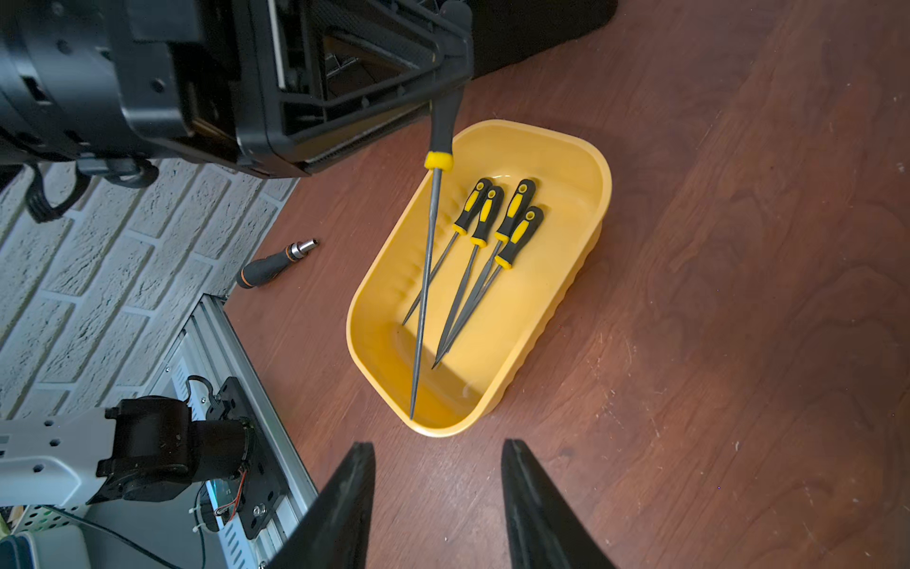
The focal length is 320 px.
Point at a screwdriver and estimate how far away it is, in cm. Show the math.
Position in the image: (526, 230)
Endpoints: (433, 367), (539, 208)
Size in the image = √((539 - 433)² + (367 - 208)²) = 191 px
True size ≈ 17.4 cm
Distance from the camera = focal length × true size / size in the image = 320 × 17.4 / 191 = 29.2 cm
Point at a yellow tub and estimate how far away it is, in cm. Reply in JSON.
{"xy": [504, 151], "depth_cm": 31.4}
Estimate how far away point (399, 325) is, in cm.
35.0
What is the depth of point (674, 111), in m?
0.277
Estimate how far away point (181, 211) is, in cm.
50.1
